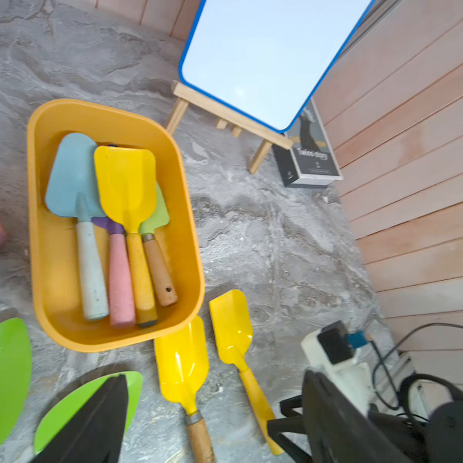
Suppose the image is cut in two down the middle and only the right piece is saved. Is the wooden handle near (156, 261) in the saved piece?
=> No
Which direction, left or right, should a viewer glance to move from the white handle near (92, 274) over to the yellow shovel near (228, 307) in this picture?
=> Right
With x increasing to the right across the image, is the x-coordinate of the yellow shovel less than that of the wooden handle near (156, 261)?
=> No
